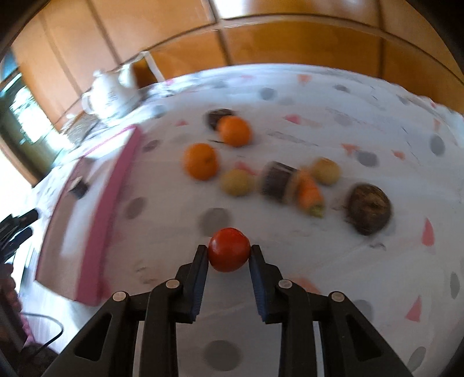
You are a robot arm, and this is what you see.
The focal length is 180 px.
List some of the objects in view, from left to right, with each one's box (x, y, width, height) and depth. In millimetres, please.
- white teapot: [81, 70, 60, 50]; 350 mm
- dark brown mushroom: [205, 108, 30, 23]; 230 mm
- small black cylinder: [261, 161, 36, 42]; 138 mm
- orange carrot: [297, 170, 28, 47]; 131 mm
- dark brown mushroom: [346, 184, 46, 51]; 107 mm

